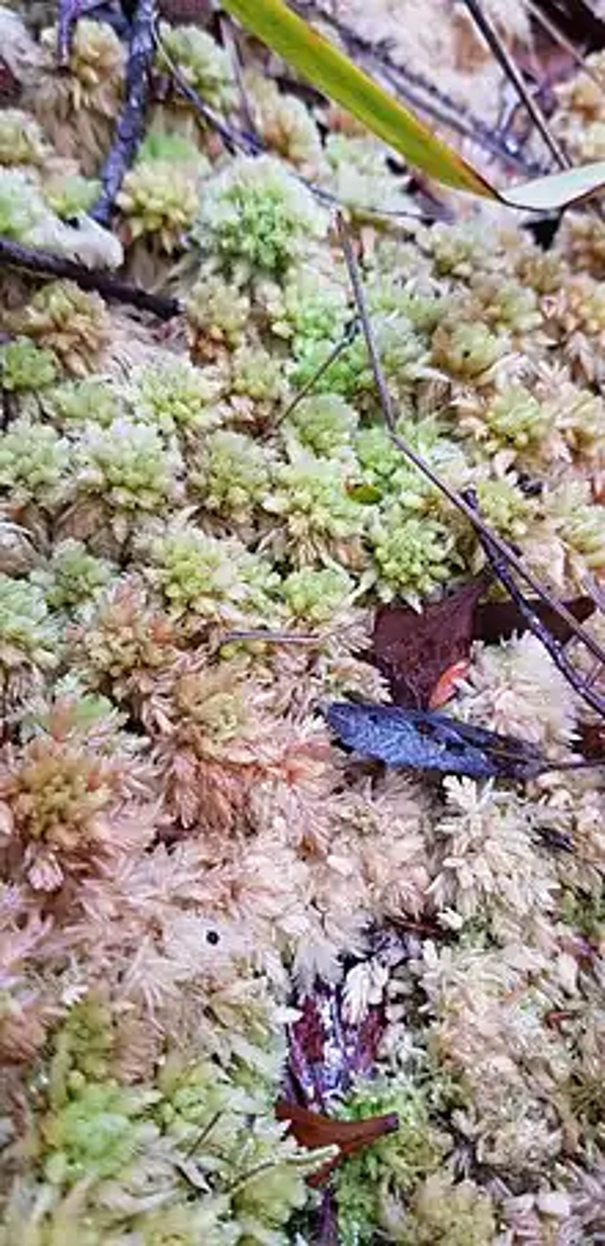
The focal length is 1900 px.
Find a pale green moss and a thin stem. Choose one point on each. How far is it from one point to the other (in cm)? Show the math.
Pale green moss: pixel (257, 215), depth: about 31.3 cm
Thin stem: pixel (237, 70), depth: about 33.5 cm
Gap in the image plane: about 3.1 cm
Depth gap = 33.5 - 31.3 = 2.2 cm
Total distance = sqrt(gap in the image plane^2 + depth gap^2) = sqrt(3.1^2 + 2.2^2) = 3.8 cm
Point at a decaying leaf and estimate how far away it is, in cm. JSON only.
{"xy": [433, 741], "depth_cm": 28.5}
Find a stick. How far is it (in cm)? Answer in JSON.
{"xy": [320, 369], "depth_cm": 30.7}
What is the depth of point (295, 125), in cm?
33.0
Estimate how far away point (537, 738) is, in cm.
28.8
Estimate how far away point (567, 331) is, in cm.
32.2
